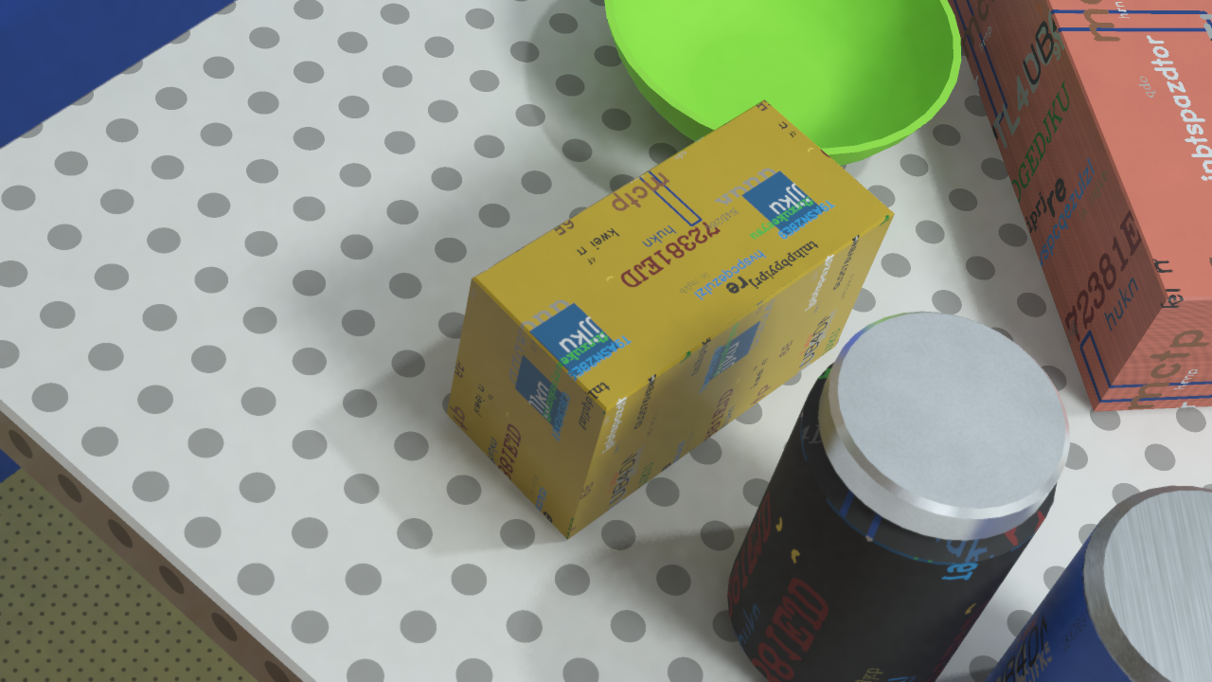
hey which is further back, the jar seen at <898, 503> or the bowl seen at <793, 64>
The bowl
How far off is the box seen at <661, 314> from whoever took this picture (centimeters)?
About 58.9 cm
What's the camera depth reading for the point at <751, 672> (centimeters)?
About 60.8 cm
